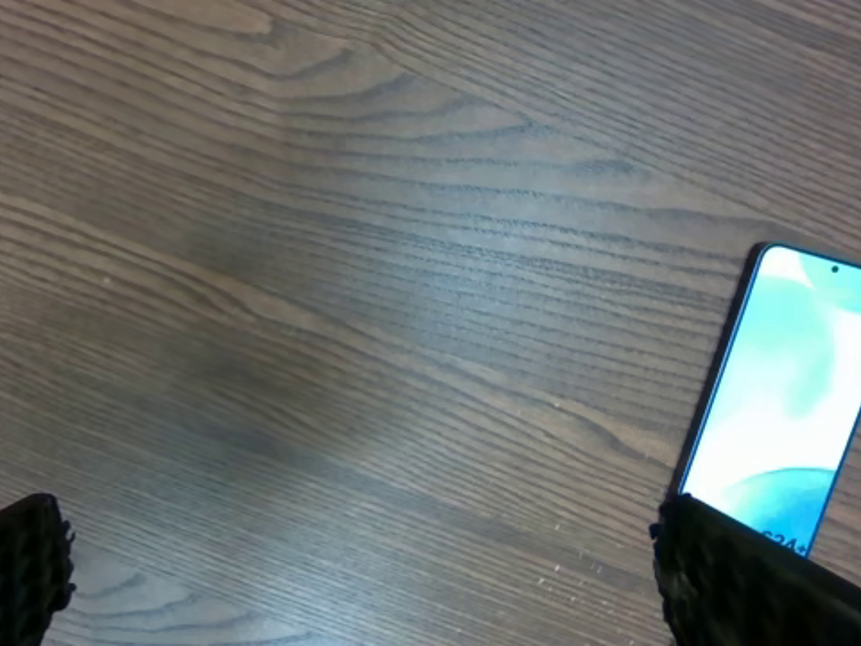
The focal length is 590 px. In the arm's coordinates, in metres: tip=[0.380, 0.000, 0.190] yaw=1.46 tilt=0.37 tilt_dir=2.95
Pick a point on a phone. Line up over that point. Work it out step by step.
Phone: at (818, 304)
Spot straight below the gripper: (333, 357)
Offset right in the image ≈ 0.237 m
Offset up in the image ≈ 0.029 m
Image right, in the arm's axes = (cos(yaw), sin(yaw)) = (cos(1.46), sin(1.46)) = (0.111, 0.994)
Image up, in the arm's axes = (-sin(yaw), cos(yaw)) = (-0.994, 0.111)
Move = offset right × image right + offset up × image up = 0.237 × (0.111, 0.994) + 0.029 × (-0.994, 0.111) = (-0.003, 0.239) m
Goal = tip + move = (0.380, 0.000) + (-0.003, 0.239) = (0.377, 0.239) m
Length of the move = √((-0.003)² + 0.239²) = 0.239 m
Lined up before the move (within 0.02 m)? 0.239 ≥ 0.02, so no
